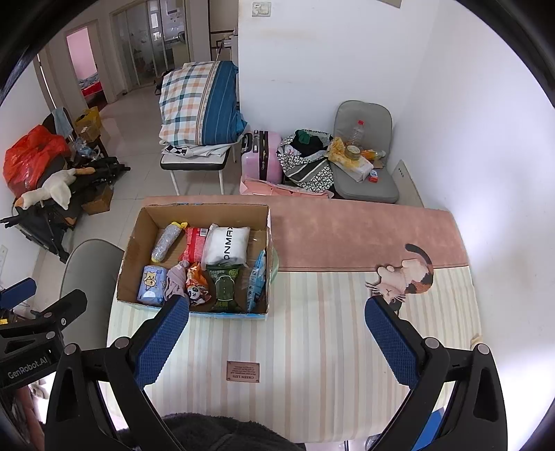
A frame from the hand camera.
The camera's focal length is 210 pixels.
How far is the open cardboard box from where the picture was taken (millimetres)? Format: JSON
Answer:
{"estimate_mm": 442}
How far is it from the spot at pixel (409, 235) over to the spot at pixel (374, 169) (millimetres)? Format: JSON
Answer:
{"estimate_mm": 732}
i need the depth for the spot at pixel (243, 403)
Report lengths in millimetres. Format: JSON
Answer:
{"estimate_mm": 366}
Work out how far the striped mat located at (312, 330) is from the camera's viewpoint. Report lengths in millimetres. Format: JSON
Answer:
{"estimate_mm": 463}
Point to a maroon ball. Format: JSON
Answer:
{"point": null}
